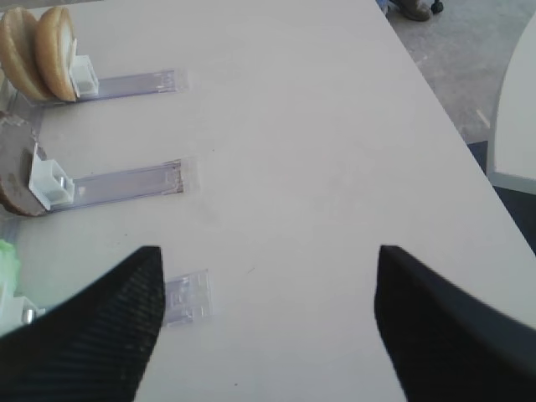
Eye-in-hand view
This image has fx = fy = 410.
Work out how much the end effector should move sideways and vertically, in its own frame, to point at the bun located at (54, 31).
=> 21.1 cm left and 6.2 cm up
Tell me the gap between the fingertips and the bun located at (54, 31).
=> 40.0 cm
